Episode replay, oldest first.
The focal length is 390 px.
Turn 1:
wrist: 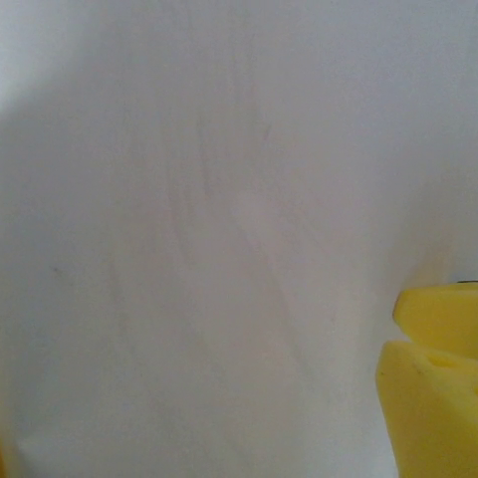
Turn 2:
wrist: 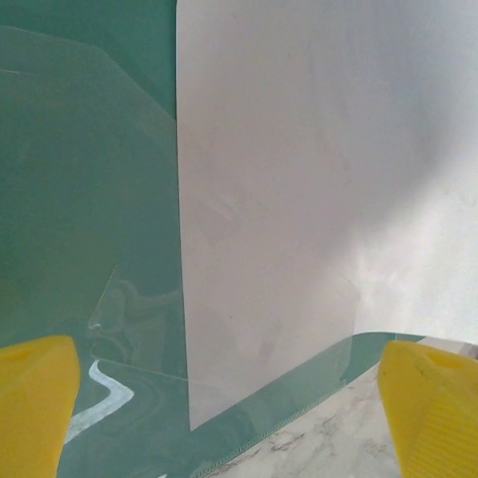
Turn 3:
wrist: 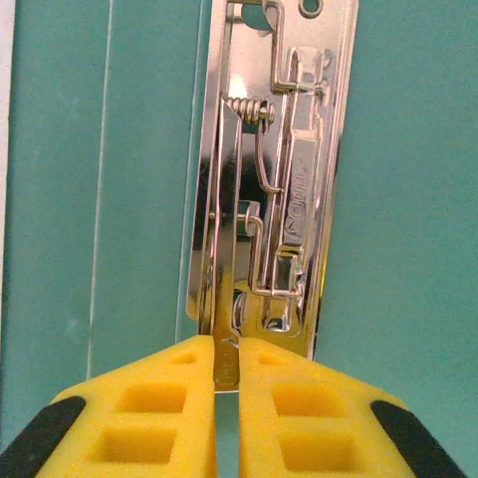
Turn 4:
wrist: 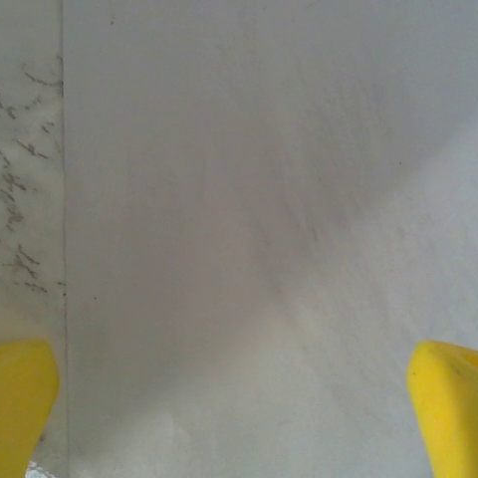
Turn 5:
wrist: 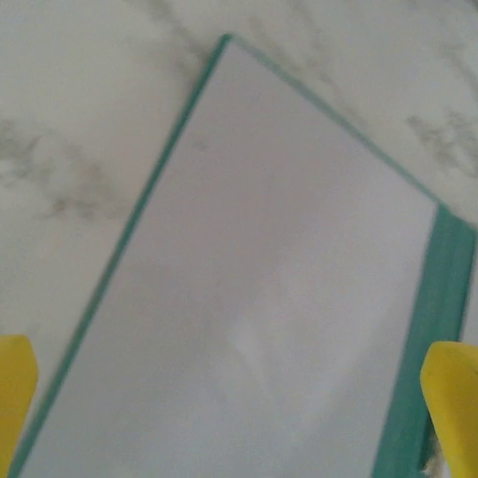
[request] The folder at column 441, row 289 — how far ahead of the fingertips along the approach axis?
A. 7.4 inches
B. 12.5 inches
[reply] A
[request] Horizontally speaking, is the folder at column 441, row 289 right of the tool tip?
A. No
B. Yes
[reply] B
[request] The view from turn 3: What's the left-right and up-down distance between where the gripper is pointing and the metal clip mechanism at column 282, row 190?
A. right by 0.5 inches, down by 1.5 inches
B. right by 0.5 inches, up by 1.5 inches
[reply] B
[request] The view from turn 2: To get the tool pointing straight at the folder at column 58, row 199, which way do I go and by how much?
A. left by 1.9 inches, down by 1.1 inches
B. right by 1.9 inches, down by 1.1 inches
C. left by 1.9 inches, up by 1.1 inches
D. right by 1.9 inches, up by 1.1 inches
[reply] C
